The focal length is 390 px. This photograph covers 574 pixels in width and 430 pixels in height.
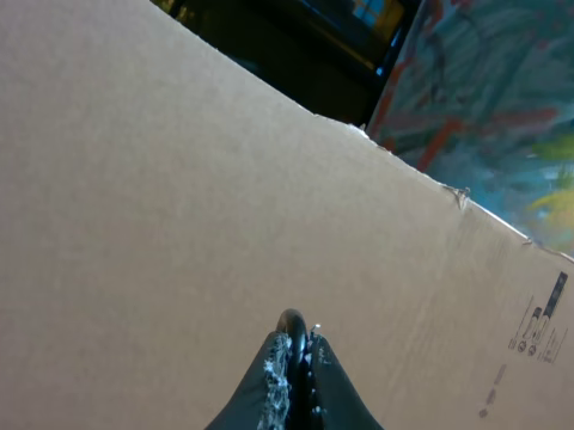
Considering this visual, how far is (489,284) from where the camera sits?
45.9 cm

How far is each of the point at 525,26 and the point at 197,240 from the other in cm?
181.6

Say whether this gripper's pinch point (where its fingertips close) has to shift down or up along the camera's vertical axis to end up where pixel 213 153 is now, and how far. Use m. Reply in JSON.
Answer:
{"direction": "up", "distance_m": 0.082}

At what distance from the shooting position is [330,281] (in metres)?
0.36

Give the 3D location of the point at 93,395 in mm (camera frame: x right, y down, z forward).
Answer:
(-143, 135, 293)

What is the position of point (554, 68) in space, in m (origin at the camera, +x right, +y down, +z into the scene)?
(0.981, -0.538, 1.372)

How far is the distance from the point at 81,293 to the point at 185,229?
84 millimetres

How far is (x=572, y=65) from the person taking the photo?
1314mm

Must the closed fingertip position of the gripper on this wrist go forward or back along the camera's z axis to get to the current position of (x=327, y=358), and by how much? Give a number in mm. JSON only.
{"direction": "back", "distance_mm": 18}

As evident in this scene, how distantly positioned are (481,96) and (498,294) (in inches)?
57.09

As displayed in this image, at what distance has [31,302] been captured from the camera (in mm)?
271

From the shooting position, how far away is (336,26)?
2.33m

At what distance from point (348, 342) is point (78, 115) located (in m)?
0.30

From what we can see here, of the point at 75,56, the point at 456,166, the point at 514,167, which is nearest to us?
the point at 75,56

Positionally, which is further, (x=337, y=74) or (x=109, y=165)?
(x=337, y=74)

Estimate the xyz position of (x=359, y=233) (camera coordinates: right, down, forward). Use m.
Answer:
(0.069, 0.018, 0.370)

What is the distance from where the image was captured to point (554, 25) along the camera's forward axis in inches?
56.38

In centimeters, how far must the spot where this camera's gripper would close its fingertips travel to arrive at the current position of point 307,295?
26.6

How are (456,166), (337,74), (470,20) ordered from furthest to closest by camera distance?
(337,74)
(470,20)
(456,166)

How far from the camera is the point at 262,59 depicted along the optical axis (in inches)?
87.05

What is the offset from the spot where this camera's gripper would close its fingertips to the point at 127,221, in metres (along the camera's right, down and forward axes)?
(-0.120, -0.029, 0.193)

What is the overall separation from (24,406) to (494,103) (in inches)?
69.32

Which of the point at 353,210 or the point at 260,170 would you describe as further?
the point at 353,210

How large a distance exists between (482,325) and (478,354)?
0.04 metres

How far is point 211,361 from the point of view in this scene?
0.33 m

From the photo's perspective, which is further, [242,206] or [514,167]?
[514,167]

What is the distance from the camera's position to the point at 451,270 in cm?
42.8
